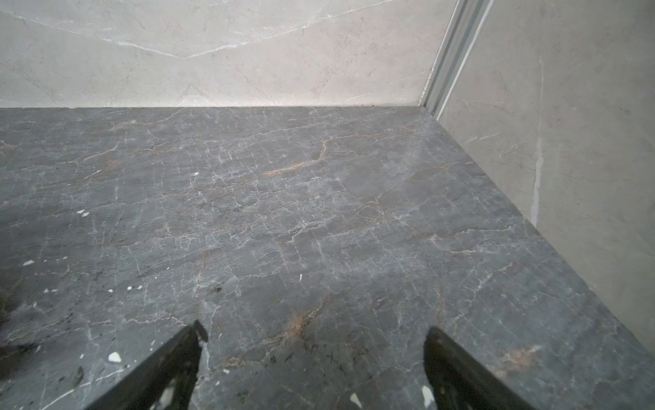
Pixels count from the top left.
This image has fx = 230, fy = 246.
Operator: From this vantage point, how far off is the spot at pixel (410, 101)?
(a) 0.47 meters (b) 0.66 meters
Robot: a
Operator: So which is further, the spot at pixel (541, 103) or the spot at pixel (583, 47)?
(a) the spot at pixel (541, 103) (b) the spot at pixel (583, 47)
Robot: a
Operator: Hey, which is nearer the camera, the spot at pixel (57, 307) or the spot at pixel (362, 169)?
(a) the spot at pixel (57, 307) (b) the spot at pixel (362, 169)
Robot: a
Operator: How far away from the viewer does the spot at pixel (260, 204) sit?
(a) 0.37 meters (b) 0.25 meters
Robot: b
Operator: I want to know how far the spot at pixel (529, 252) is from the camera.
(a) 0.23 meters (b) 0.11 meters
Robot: a
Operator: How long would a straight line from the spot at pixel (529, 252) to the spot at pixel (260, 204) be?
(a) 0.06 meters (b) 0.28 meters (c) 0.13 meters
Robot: b
